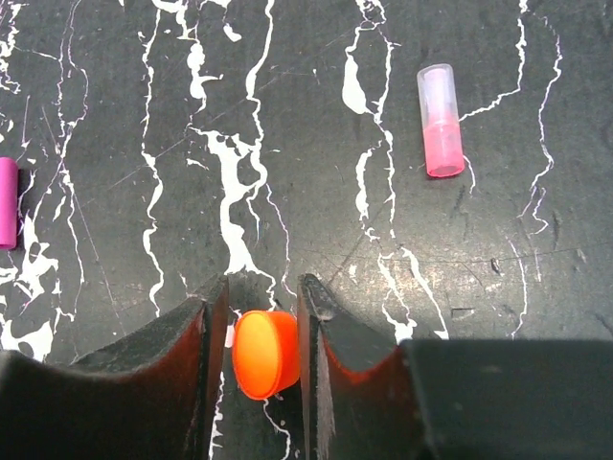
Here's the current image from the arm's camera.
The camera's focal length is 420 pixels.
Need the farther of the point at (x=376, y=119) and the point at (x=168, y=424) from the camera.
The point at (x=376, y=119).
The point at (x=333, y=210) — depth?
15.9 centimetres.
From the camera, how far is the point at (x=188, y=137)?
17.9 centimetres.
